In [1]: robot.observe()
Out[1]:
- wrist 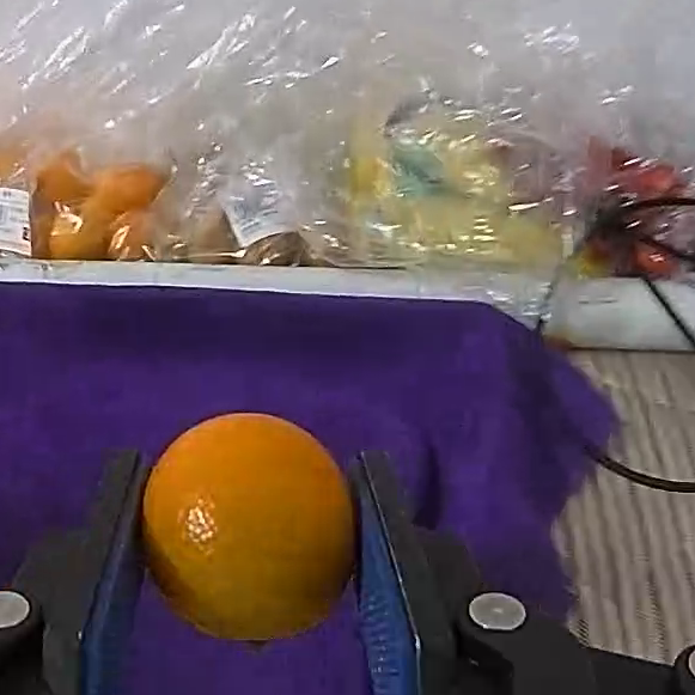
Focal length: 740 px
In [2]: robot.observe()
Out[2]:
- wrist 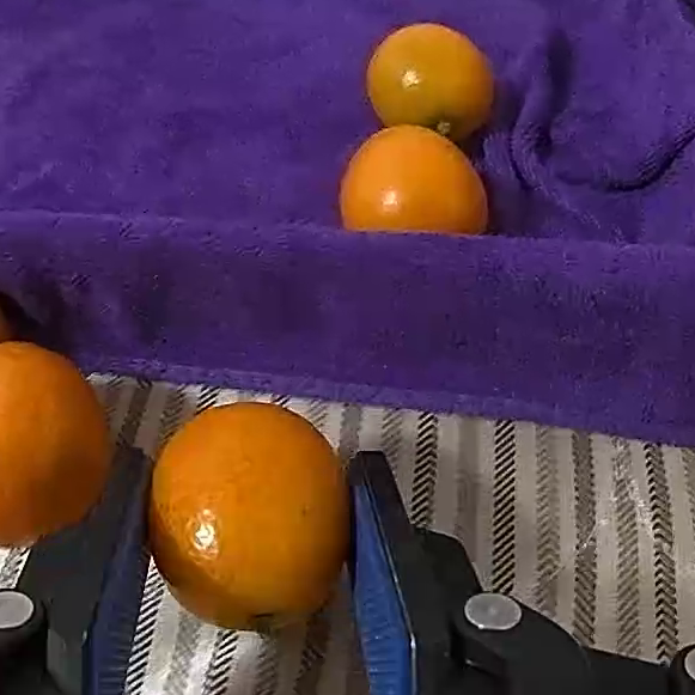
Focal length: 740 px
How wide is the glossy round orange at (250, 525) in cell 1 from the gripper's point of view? 1.2 inches
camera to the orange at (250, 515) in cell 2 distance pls 3.9 inches
